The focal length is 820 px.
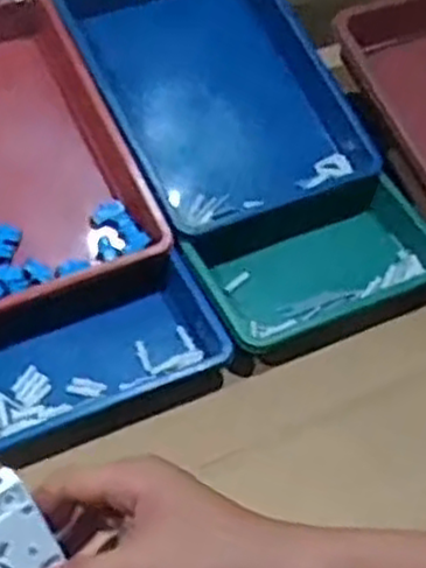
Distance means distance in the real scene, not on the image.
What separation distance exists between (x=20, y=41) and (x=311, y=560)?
0.585 m

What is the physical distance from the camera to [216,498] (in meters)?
0.426

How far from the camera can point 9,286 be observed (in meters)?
0.728

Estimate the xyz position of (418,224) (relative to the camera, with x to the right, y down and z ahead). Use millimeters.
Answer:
(202, -57, 843)

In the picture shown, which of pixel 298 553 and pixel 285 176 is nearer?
pixel 298 553

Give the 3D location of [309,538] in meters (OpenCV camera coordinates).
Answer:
(0.050, 0.129, 0.412)

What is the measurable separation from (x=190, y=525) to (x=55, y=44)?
549 millimetres

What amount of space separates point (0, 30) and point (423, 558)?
2.030ft

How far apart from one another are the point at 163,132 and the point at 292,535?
499 mm

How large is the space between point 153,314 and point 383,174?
0.903 ft

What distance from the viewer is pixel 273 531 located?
0.416 m

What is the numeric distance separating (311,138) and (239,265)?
16.5 centimetres

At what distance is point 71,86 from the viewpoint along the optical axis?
80.6 centimetres

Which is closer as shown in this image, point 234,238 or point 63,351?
point 63,351

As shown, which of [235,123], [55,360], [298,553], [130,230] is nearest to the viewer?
[298,553]

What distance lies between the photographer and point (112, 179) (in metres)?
0.797

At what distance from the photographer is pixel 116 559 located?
0.405m

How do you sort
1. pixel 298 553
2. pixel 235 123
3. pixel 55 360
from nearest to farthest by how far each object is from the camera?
pixel 298 553 < pixel 55 360 < pixel 235 123

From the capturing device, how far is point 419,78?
1.058m

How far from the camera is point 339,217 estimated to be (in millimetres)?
843

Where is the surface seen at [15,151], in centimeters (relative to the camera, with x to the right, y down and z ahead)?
(-19.3, -13.0, 81.1)

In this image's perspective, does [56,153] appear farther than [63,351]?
Yes

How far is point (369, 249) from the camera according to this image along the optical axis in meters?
0.839
